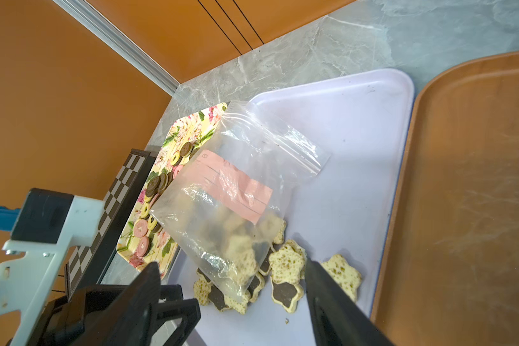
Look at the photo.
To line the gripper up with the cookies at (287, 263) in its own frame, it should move 46 mm to the right and 73 mm down.
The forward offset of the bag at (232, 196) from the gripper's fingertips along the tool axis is 104 mm.
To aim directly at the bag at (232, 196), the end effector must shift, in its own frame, down.
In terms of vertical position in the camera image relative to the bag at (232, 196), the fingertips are further down.
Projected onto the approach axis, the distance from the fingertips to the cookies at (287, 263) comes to 61 mm.
